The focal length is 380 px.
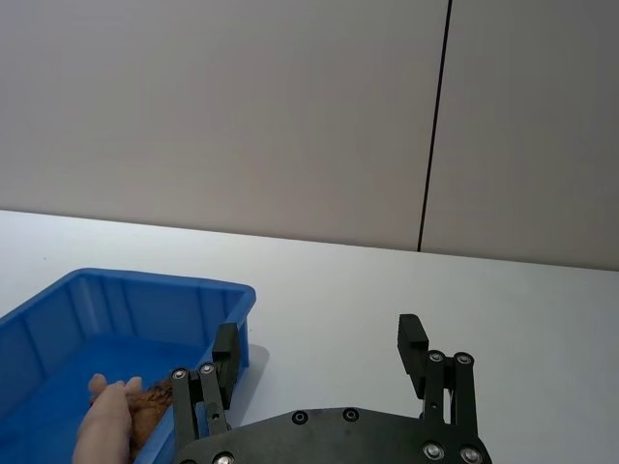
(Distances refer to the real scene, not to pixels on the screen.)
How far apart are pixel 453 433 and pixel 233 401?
0.246m

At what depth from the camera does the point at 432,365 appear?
0.140m

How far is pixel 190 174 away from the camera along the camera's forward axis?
1.901ft

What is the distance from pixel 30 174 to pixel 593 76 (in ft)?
2.678

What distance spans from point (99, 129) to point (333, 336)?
0.475 m

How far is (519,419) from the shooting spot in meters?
0.289

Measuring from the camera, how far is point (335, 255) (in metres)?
0.528

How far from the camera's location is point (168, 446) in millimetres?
198

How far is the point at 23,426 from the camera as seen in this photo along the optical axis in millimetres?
277

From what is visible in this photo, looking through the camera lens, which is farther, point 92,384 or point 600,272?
point 600,272

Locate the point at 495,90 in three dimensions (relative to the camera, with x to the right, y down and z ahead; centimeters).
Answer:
(22.1, -16.7, 44.4)

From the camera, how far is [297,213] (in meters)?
0.569

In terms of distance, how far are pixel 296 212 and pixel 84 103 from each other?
0.355 metres

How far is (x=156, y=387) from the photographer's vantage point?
273 mm

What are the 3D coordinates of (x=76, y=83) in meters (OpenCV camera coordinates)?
(-0.338, -0.218, 0.552)

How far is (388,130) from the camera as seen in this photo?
19.34 inches

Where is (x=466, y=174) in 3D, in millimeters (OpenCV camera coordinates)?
(205, -75, 491)

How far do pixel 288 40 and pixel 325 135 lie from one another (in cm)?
12.7

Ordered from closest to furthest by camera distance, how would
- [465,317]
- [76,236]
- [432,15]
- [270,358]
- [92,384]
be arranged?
[92,384] → [270,358] → [465,317] → [432,15] → [76,236]

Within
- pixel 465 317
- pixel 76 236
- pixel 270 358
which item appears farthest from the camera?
pixel 76 236

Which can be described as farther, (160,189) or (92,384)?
(160,189)

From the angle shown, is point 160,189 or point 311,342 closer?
point 311,342

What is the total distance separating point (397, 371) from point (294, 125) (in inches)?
13.30
